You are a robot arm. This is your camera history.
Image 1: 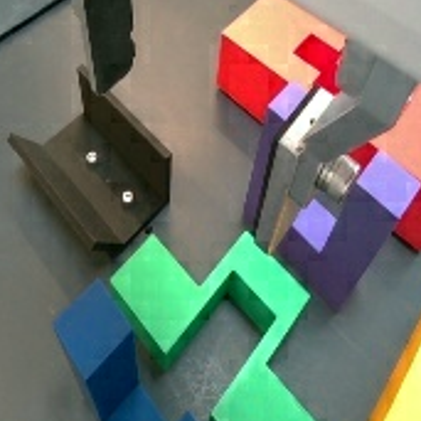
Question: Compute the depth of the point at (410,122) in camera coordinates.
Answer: Around 349 mm

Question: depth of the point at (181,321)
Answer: Around 271 mm

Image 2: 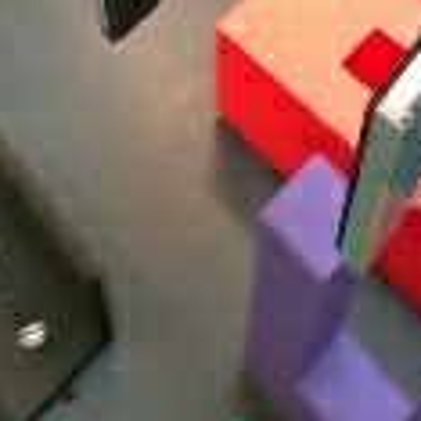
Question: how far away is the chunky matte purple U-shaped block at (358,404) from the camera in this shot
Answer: Around 235 mm

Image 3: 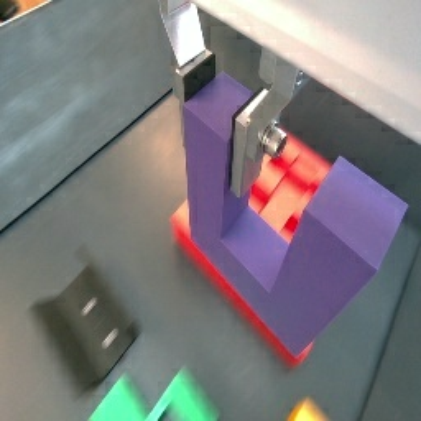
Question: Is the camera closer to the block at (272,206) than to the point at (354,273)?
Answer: No

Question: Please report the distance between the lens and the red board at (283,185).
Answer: Around 429 mm

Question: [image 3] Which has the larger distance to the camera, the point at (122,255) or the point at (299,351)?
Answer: The point at (122,255)

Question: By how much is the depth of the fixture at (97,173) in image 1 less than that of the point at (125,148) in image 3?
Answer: 169 mm

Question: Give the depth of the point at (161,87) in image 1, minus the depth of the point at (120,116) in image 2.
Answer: 67 mm

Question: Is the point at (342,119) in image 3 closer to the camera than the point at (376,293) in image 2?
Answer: No

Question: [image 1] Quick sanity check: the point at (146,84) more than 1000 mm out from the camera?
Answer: No

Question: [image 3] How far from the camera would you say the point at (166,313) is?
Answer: Around 383 mm

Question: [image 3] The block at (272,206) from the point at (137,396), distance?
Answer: Around 284 mm

